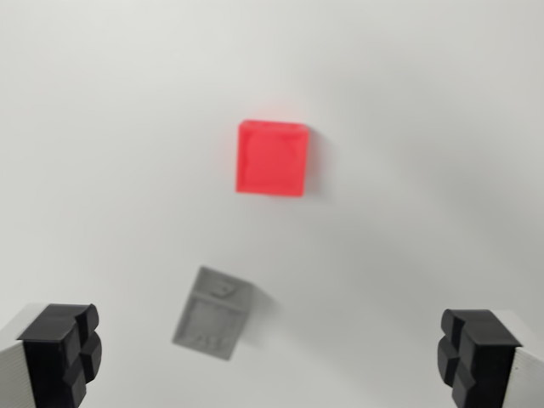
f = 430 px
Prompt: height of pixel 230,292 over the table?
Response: ~2.8 centimetres

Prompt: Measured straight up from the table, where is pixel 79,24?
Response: ~0.0 centimetres

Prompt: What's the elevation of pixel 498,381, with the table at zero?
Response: ~30.8 centimetres

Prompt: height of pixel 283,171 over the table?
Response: ~5.1 centimetres

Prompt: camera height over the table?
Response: ~38.5 centimetres

